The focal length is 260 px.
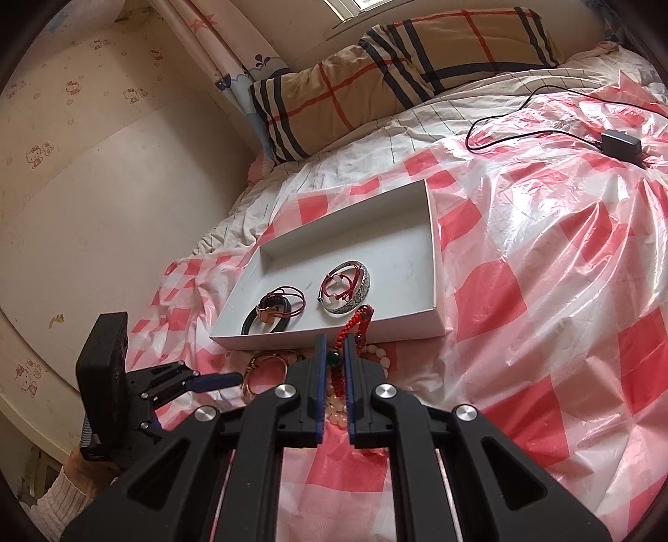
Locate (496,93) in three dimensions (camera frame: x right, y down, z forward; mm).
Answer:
(405, -471, 420)

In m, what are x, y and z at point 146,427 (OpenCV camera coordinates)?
(-0.149, 0.117, 0.135)

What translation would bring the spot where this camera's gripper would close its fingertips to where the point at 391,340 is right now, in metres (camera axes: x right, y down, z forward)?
(0.043, 0.012, 0.067)

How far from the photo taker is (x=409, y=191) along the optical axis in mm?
281

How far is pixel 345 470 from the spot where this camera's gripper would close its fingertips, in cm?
8.7

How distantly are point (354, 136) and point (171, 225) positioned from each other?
73.6 centimetres

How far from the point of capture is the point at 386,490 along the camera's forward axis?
4.29 inches

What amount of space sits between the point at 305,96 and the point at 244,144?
1.831ft

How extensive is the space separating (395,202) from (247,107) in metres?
0.898

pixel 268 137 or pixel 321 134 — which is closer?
pixel 321 134

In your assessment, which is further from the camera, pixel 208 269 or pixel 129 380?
pixel 208 269

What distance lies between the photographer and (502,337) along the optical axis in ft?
0.446

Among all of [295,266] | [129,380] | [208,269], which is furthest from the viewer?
[208,269]

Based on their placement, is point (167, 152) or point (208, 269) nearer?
point (208, 269)

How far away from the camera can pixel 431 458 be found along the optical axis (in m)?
0.046

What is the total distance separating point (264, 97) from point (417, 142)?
2.235 ft

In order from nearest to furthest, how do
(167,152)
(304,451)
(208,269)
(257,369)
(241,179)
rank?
(304,451)
(257,369)
(208,269)
(167,152)
(241,179)

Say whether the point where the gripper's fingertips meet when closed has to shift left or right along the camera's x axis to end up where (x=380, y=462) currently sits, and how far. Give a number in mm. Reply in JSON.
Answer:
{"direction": "right", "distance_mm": 27}

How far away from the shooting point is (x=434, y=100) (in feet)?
1.864

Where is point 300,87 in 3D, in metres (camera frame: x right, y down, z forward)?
(-0.127, -0.694, 0.732)

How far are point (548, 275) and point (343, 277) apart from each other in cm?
20.8

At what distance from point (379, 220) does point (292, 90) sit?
2.553 feet

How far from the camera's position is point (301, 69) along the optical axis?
2.626ft

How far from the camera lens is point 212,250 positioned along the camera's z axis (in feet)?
2.397

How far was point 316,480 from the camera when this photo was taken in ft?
0.435

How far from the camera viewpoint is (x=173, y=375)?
8.55 inches

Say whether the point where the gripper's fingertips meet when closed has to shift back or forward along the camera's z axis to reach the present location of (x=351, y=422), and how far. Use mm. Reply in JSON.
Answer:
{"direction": "back", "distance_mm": 63}
